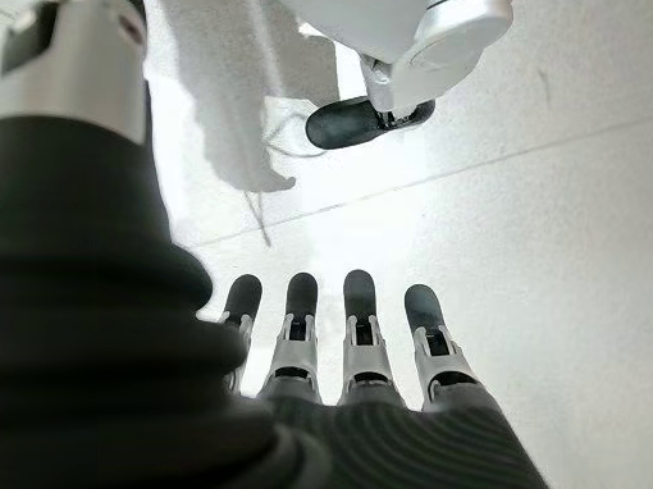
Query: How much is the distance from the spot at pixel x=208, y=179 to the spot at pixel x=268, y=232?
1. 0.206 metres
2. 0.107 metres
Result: 2
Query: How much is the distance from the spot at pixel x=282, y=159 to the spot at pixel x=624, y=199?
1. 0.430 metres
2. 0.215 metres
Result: 1
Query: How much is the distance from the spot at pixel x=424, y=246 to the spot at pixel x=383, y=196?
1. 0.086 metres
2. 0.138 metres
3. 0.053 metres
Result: 1
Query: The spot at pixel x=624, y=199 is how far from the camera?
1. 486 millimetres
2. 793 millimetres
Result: 1
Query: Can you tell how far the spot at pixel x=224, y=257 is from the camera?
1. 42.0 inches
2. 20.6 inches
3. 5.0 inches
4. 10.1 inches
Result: 2
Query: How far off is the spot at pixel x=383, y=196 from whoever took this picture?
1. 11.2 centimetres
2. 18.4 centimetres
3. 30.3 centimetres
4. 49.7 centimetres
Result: 4
